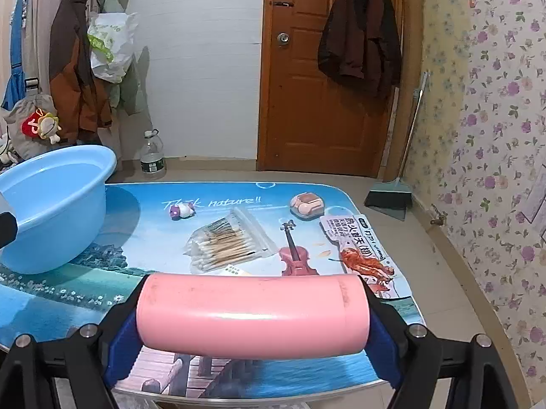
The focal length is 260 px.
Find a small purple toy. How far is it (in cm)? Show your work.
Position in the image: (181, 210)
Opposite edges: (169, 214), (194, 207)
Apparent size = √((194 − 169)² + (214 − 207)²) = 26 px
Actual size ≈ 3.7 cm
Depth = focal length × actual size / apparent size = 260 × 3.7 / 26 = 37.0 cm
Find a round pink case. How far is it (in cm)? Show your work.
Position in the image: (306, 206)
Opposite edges: (290, 212), (323, 201)
Apparent size = √((323 − 290)² + (212 − 201)²) = 35 px
Actual size ≈ 5.0 cm
Depth = focal length × actual size / apparent size = 260 × 5.0 / 35 = 37.1 cm
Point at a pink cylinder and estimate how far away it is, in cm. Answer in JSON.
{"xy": [251, 316], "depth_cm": 8.6}
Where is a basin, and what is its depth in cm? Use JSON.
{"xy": [54, 207], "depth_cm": 19.3}
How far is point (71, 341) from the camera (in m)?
0.06
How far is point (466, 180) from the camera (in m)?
0.93
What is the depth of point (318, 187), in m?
0.46
